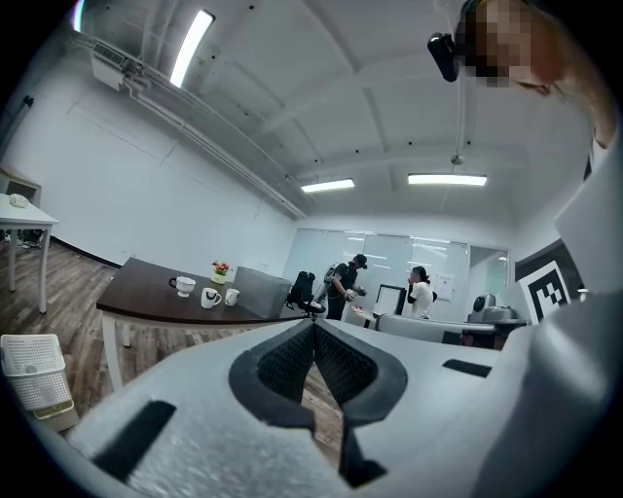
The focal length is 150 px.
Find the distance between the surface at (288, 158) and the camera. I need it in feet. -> 11.4 feet
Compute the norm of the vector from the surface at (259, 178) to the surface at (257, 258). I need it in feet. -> 6.6 feet
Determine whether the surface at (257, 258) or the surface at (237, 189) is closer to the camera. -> the surface at (237, 189)
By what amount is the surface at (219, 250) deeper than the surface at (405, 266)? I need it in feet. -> 1.4 feet
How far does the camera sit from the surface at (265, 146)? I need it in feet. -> 10.2 feet
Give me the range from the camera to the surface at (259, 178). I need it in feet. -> 9.8 feet
